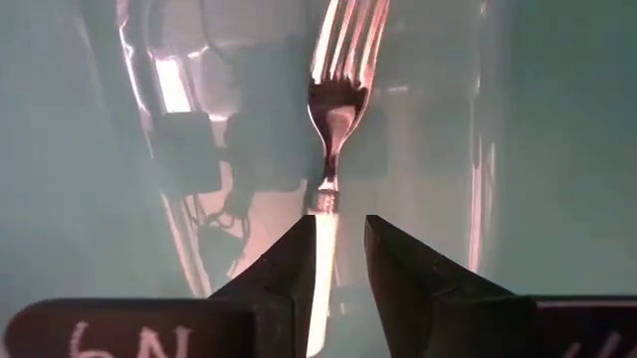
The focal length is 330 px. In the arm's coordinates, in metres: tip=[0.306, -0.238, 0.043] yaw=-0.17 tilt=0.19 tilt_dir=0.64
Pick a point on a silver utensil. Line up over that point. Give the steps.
Silver utensil: at (345, 53)
Where the gripper would land: (329, 200)
Offset right in the picture ≈ 0.004 m
Offset up in the picture ≈ 0.061 m
Picture right, in the arm's axes = (cos(yaw), sin(yaw)) = (cos(-0.17), sin(-0.17)) = (0.986, -0.169)
Picture up, in the arm's axes = (-sin(yaw), cos(yaw)) = (0.169, 0.986)
Move = offset right * picture right + offset up * picture up = 0.004 * (0.986, -0.169) + 0.061 * (0.169, 0.986) = (0.014, 0.059) m
Goal = tip + move = (0.306, -0.238) + (0.014, 0.059) = (0.320, -0.179) m
Length of the move = sqrt(0.014^2 + 0.059^2) = 0.061 m
Lined up to begin with (within 0.02 m)? 0.061 >= 0.02, so no
